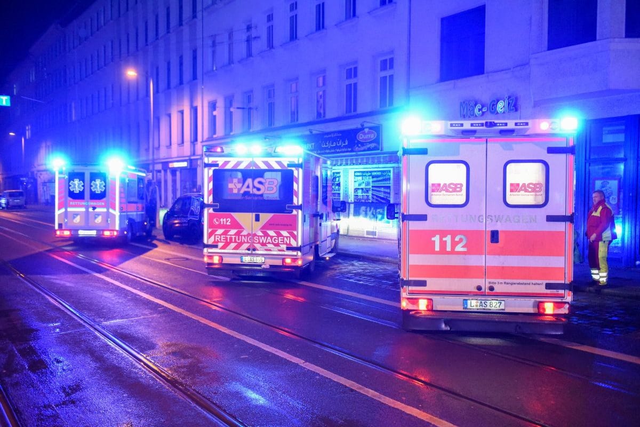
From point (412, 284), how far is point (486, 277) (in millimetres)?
930

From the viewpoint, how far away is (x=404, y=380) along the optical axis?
580 cm

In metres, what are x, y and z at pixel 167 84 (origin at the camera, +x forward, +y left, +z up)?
(38.47, 10.46, 8.85)

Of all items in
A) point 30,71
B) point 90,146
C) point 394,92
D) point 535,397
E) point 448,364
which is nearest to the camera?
point 535,397

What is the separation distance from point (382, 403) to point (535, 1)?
13837 mm

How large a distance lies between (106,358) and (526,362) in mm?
4844

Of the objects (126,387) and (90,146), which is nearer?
(126,387)

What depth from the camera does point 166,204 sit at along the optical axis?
39031 mm

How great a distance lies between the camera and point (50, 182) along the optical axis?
66.2 metres

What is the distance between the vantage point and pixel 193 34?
34.6 m

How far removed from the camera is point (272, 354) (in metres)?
6.70

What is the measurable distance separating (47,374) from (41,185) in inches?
2803

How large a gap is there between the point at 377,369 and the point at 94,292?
6.68 metres

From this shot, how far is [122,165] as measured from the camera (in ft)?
64.5

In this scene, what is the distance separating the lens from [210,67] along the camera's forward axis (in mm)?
33406

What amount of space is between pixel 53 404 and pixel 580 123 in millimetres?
14073

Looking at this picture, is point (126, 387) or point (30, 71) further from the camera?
point (30, 71)

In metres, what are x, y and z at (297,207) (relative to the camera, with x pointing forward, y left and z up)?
(11.39, 0.46, 0.12)

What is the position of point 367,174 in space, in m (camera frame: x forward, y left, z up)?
(22.75, -1.93, 1.56)

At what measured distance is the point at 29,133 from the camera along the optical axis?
76.7 metres

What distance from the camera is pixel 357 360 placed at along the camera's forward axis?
646 cm

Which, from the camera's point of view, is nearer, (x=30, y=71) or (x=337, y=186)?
(x=337, y=186)

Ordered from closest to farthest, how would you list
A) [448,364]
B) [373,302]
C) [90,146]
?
[448,364]
[373,302]
[90,146]
